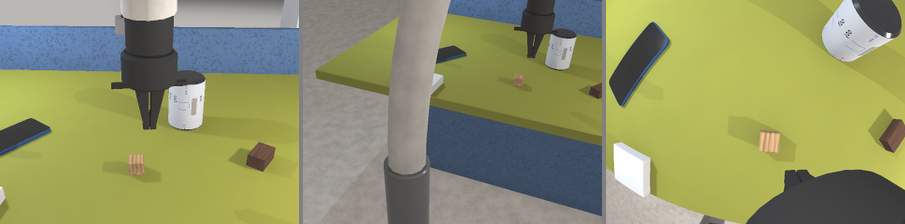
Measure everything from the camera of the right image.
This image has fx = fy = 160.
Q: what depth is the block at (769, 141) at
Report lengths in metres. No need to be exact.
A: 0.20
Q: Which is nearer to us in this shot, the phone at (638, 62) or the can at (860, 28)?
A: can
Q: How far into the scene is the box at (632, 168), counting from the camera (metres)? No need to be exact.
A: 0.22
Q: Estimate the true distance between the phone at (638, 62) and the box at (632, 168). Report lengths in metres. No need to be exact.
A: 0.19
Q: What's the 3D distance the can at (860, 28) to the block at (769, 141) (metres)? No need to be exact.
A: 0.17
